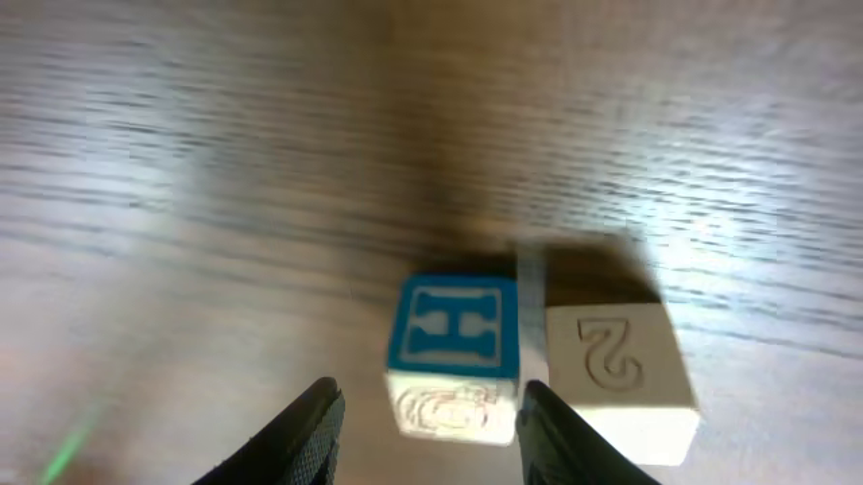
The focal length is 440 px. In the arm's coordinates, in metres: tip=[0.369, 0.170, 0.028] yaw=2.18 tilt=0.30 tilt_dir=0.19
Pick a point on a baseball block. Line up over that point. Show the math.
Baseball block: at (453, 338)
Where the gripper would land: (429, 381)
Gap right in the image: about 0.005 m
Gap up in the image: about 0.004 m
Image right, in the arm's axes = (cos(yaw), sin(yaw)) = (cos(2.18), sin(2.18)) = (-0.572, 0.820)
Image up, in the arm's axes = (-sin(yaw), cos(yaw)) = (-0.820, -0.572)
Move = gap right * image right + gap up * image up = 0.005 * (-0.572, 0.820) + 0.004 * (-0.820, -0.572) = (-0.006, 0.002) m
New position = tip + move = (0.369, 0.170) + (-0.006, 0.002) = (0.363, 0.172) m
Length of the move = sqrt((-0.006)^2 + 0.002^2) = 0.006 m
Already lined up (within 0.02 m)? 0.006 < 0.02, so yes
